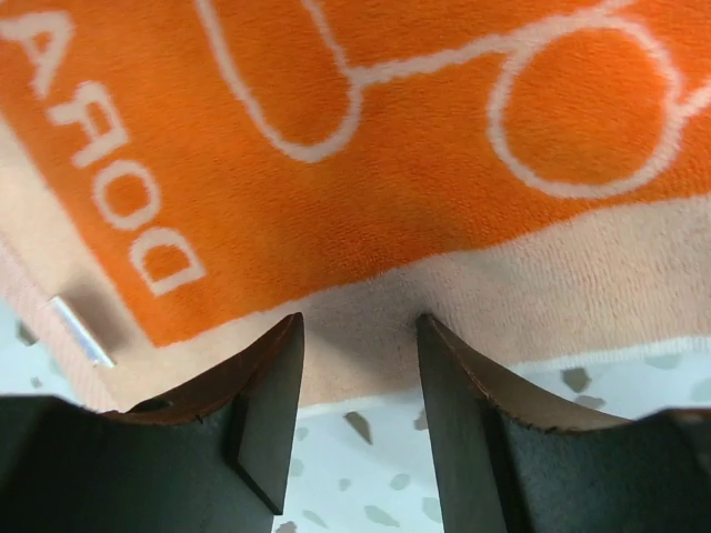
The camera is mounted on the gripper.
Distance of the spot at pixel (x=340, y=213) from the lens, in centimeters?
13.8 centimeters
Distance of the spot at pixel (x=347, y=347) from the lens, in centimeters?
15.9 centimeters
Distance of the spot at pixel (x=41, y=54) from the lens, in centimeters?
14.5 centimeters
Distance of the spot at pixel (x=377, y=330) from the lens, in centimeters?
15.3 centimeters
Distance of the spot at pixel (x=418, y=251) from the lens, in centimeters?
13.7 centimeters
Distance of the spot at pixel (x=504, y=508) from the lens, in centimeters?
6.5 centimeters
